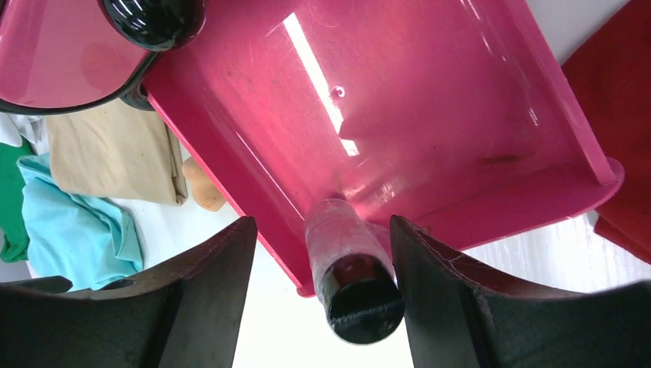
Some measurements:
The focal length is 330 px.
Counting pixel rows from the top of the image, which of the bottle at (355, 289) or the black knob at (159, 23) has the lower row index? the black knob
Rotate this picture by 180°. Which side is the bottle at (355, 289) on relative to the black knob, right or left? left
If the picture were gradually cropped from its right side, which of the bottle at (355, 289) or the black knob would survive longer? the black knob
